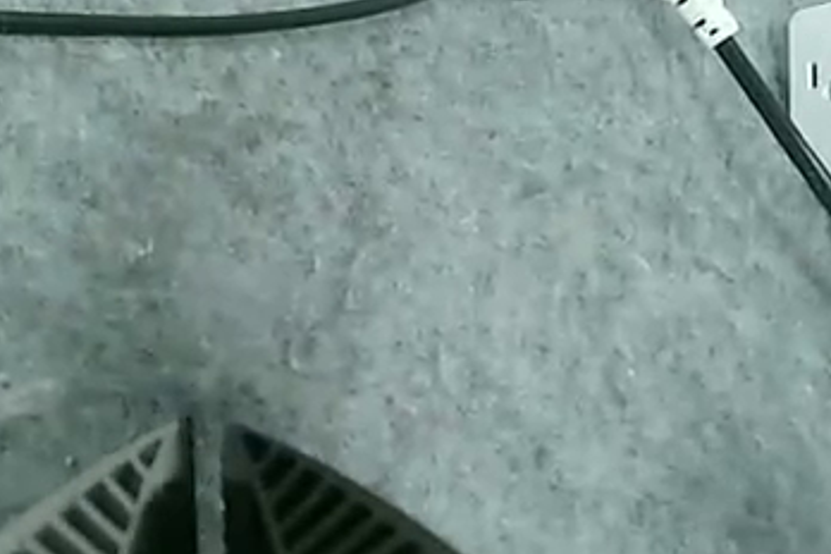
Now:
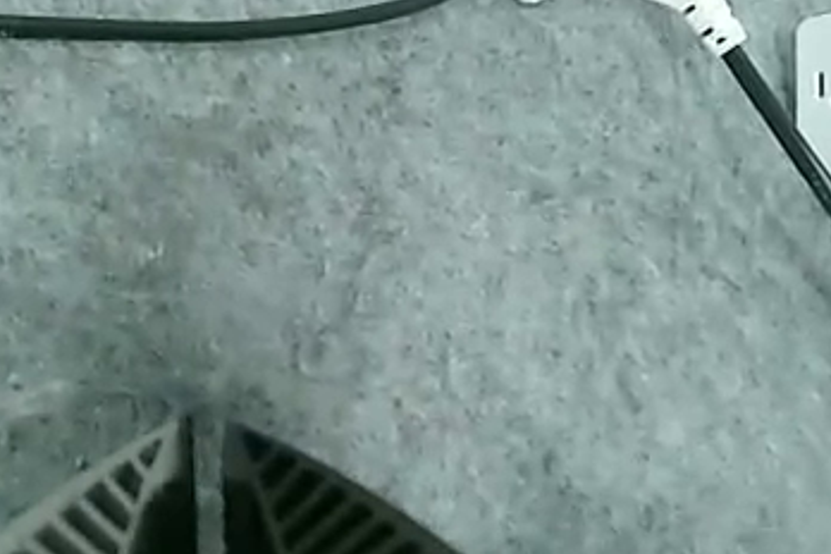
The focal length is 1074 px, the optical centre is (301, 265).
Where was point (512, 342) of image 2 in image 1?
[500, 338]
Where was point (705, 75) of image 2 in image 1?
[698, 67]
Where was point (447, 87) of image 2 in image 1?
[438, 81]
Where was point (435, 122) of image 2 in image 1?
[426, 117]
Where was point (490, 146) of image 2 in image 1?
[481, 140]
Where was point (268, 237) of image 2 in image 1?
[258, 233]
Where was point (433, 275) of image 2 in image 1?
[422, 272]
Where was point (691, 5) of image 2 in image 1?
out of view
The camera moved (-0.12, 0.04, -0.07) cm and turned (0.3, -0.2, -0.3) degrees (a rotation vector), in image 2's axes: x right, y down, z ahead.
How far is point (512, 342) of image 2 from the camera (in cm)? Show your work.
Match in image 1: (500, 338)
Lens distortion: small
Corrected for the turn = (500, 338) rotated by (-0.3, 0.2, 0.3) degrees = (504, 345)
Shift in x = 504 - 512 = -8 px, too small to triangulate
Depth by eye ≈ 22.6 cm
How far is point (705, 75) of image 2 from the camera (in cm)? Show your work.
Match in image 1: (698, 67)
Lens distortion: small
Corrected for the turn = (698, 67) rotated by (-0.3, 0.2, 0.3) degrees = (703, 75)
Shift in x = 703 - 705 = -2 px, too small to triangulate
Depth by eye ≈ 29.4 cm
